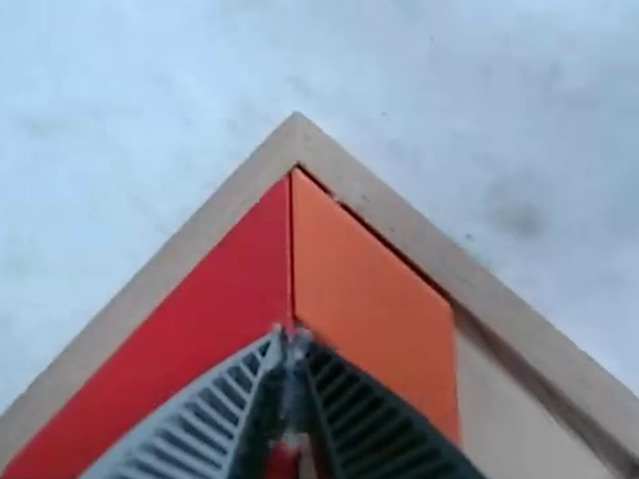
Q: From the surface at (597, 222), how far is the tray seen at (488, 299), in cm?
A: Approx. 3 cm
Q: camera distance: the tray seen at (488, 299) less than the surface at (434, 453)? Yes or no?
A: No
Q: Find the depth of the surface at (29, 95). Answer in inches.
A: Approx. 6 in
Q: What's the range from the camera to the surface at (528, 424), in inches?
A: Approx. 5 in
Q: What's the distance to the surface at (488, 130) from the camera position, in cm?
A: Approx. 14 cm
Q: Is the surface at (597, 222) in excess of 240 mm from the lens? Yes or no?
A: No
